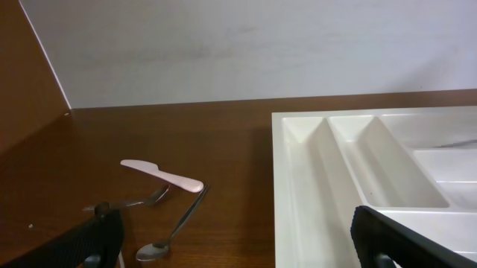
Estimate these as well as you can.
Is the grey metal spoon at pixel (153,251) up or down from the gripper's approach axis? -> Down.
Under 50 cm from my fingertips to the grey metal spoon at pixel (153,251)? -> Yes.
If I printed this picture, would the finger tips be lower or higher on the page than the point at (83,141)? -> Lower.
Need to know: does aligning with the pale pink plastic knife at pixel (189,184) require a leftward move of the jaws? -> Yes.
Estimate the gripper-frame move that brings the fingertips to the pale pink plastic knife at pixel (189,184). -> 7.4 cm to the left, 15.4 cm down, 21.9 cm forward.
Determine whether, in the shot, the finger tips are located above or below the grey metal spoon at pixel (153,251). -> Above.
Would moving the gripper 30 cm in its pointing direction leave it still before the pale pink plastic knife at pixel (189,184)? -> No.
